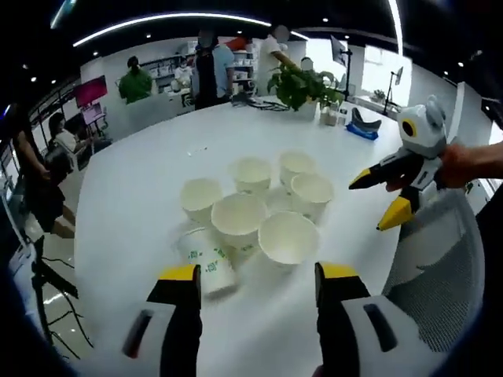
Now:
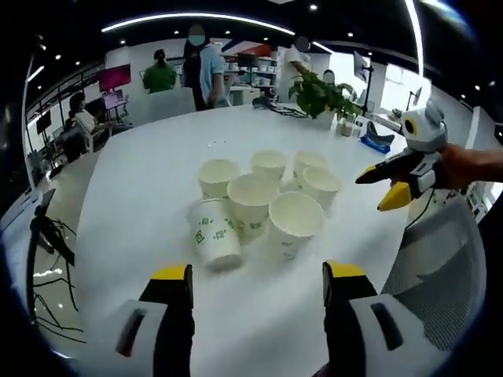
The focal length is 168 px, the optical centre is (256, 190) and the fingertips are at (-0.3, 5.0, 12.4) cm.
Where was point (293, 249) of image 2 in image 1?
[289, 267]
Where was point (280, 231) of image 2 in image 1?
[272, 259]
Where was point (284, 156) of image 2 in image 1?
[268, 163]
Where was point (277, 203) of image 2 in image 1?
[266, 225]
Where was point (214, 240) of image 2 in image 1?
[206, 273]
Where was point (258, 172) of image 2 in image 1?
[242, 189]
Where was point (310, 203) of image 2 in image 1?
[301, 221]
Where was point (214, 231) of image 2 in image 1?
[206, 264]
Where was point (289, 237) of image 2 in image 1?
[283, 264]
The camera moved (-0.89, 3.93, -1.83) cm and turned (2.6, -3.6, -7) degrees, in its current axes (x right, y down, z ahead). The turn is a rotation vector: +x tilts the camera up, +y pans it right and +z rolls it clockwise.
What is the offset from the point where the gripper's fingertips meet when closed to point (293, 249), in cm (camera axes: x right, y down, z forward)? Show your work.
In image 1: (289, 267)
Lens distortion: too large to triangulate
Depth by eye ≈ 20.9 cm
Right of the camera ≈ 4.9 cm
Down from the camera ≈ 7.8 cm
From the fingertips = (right, down, depth) - fingertips = (4.9, 7.8, 20.9) - (-0.3, 5.0, 12.4) = (5.2, 2.8, 8.5) cm
If I closed now, would that point be between the fingertips? no
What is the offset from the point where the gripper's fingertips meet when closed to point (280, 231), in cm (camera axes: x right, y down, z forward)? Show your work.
In image 1: (272, 259)
Lens distortion: too large to triangulate
Depth by eye ≈ 18.7 cm
Right of the camera = (x - centre x) * depth / focal length = (280 - 256) * 18.7 / 168 = 2.7 cm
Down from the camera = (y - centre y) * depth / focal length = (231 - 190) * 18.7 / 168 = 4.6 cm
From the fingertips = (right, down, depth) - fingertips = (2.7, 4.6, 18.7) - (-0.3, 5.0, 12.4) = (3.0, -0.4, 6.3) cm
If I closed now, would that point be between the fingertips? no
